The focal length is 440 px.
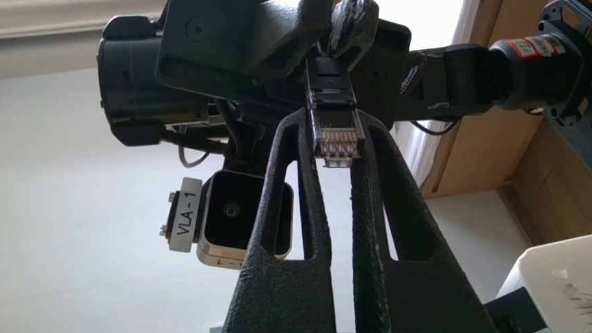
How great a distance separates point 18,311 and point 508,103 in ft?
5.41

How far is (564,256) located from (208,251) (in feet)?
0.72

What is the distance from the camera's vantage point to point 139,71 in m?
0.26

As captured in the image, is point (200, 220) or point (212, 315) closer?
point (200, 220)

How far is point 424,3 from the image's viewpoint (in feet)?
4.41

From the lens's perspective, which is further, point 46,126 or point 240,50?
point 46,126

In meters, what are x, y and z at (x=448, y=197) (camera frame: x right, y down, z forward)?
(0.614, 0.123, 1.807)

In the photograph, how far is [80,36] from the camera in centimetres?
226.6

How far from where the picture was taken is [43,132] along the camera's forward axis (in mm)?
2075

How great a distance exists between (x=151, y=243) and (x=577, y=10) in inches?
60.20

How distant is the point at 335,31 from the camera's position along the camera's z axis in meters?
0.13

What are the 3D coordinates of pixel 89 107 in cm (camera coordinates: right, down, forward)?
(-102.8, -29.4, 217.6)

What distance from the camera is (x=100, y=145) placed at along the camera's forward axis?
6.562 ft

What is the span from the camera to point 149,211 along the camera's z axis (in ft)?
5.77

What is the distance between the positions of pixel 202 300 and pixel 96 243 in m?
0.49

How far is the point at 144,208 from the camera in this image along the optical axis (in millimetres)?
1769

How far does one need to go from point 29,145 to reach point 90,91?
0.41 meters

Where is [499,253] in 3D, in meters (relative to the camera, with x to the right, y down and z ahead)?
(0.739, 0.315, 1.633)

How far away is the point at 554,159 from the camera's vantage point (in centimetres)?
155.8

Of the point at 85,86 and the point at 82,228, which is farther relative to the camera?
the point at 85,86

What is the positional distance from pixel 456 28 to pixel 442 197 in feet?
2.69

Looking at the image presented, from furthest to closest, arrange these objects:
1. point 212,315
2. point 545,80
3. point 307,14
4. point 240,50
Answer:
point 212,315 > point 545,80 > point 240,50 > point 307,14

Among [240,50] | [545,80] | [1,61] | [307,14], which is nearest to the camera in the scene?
[307,14]
